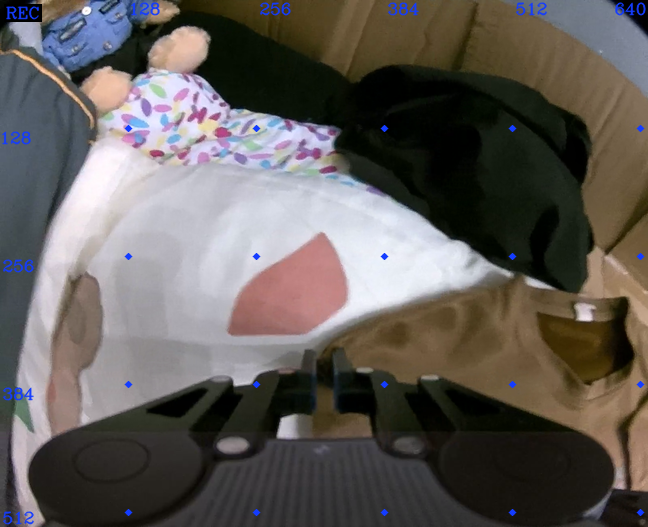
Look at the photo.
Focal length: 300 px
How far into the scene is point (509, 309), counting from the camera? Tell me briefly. Somewhere near 0.207 m.
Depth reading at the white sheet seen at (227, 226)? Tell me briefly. 0.189 m from the camera.
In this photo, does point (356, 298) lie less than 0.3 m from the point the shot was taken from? Yep.
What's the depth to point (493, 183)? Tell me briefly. 0.194 m from the camera.
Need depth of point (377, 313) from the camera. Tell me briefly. Around 0.193 m.
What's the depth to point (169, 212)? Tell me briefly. Roughly 0.192 m from the viewpoint.
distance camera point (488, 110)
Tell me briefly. Looks like 0.178 m.
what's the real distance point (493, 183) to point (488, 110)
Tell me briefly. Close to 0.061 m.
